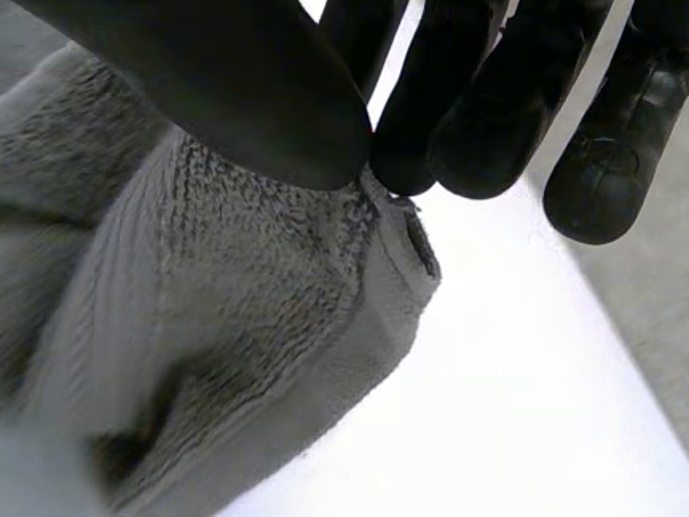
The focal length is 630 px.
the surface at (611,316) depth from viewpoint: 63.2 cm
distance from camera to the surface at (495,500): 37.1 cm
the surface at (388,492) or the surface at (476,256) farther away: The surface at (476,256)
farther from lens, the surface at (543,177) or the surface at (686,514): The surface at (543,177)
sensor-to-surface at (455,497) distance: 34.8 cm
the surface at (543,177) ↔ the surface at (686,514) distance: 34.9 cm
